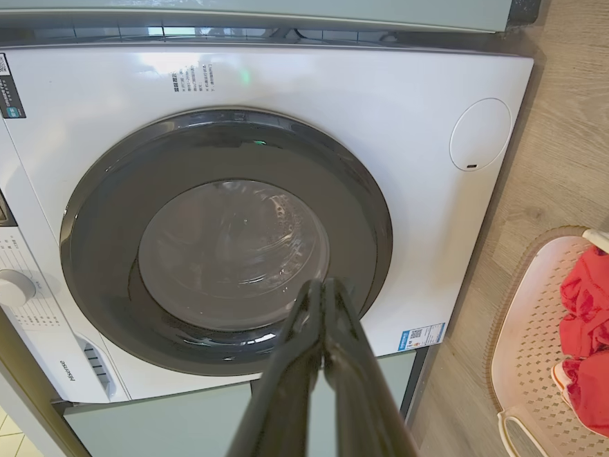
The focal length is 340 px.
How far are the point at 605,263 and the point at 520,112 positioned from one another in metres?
0.314

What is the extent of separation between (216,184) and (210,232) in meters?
0.083

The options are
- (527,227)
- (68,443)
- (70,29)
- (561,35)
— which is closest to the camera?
(70,29)

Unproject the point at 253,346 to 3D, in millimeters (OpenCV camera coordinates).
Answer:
(-96, 219, 637)

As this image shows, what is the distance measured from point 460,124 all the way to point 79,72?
51.1cm

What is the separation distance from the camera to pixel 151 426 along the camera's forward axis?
28.36 inches

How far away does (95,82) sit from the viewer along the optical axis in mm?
401

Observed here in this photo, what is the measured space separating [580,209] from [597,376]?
22.6 cm

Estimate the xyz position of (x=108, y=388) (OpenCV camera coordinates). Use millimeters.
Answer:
(-364, 297, 637)

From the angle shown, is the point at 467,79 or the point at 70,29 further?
the point at 467,79

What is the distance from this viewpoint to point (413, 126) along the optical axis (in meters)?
0.500

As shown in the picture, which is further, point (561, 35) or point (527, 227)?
point (527, 227)

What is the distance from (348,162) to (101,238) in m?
0.347

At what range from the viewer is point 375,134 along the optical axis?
19.43 inches

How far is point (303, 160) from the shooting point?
45.5 cm

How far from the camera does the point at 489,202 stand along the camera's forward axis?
0.640 m

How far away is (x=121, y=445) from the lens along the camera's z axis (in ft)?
2.406

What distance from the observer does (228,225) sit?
1.766 ft

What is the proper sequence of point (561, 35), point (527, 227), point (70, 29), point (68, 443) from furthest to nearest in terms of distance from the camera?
point (68, 443)
point (527, 227)
point (561, 35)
point (70, 29)

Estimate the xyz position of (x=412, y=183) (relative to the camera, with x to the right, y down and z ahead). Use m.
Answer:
(0.174, -0.072, 0.547)

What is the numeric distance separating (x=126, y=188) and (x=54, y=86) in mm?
135

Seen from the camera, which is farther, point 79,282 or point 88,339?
point 88,339

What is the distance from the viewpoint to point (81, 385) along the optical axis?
2.044 feet
